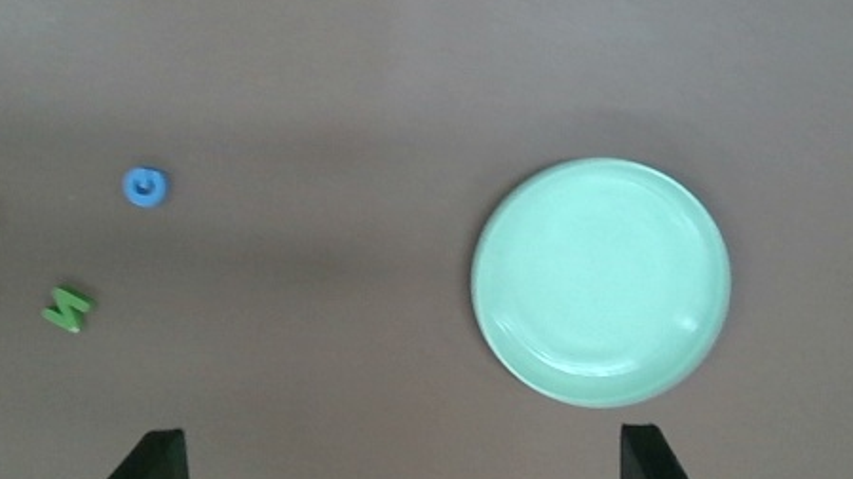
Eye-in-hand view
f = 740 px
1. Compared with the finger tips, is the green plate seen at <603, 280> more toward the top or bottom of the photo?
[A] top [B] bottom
A
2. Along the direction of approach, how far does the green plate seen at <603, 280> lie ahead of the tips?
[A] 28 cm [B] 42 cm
B
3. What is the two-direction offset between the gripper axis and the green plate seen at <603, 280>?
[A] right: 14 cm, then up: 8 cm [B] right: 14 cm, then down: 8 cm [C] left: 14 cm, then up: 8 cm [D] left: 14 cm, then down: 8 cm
B
